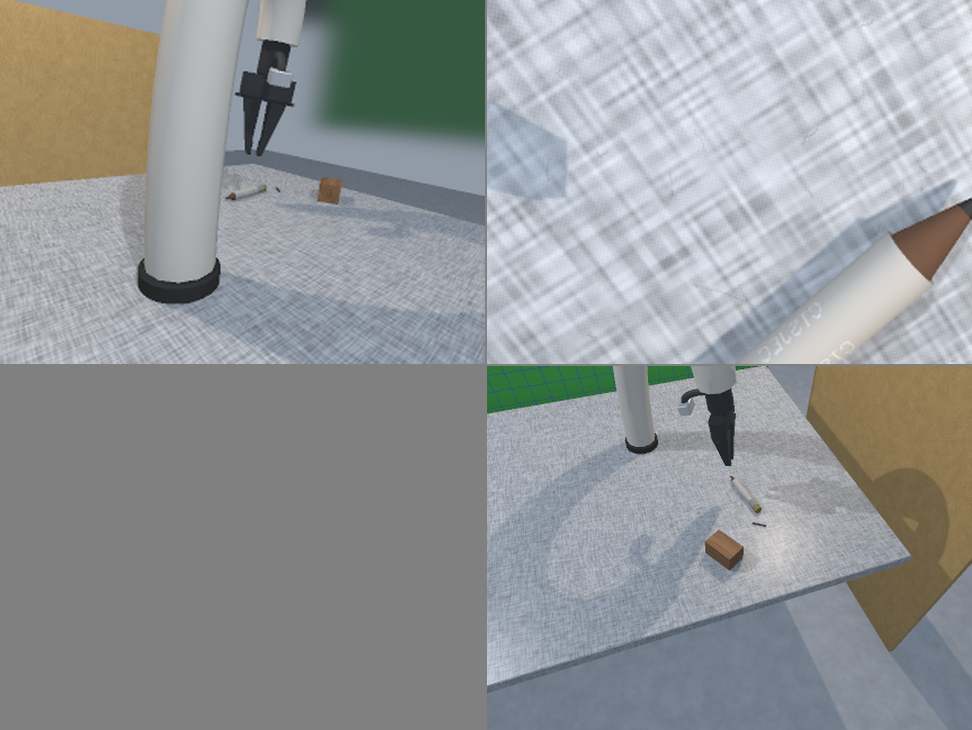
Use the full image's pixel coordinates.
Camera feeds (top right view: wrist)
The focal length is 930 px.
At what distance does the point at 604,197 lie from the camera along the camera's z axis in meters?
0.24

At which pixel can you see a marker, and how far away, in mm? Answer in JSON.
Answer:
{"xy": [797, 349], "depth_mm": 239}

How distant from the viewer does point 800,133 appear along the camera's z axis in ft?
0.78

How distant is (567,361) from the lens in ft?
0.84

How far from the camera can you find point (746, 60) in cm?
23.3

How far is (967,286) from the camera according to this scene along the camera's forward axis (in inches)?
9.94

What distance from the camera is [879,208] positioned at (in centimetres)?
24.5

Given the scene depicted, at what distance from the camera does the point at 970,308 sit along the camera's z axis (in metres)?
0.26
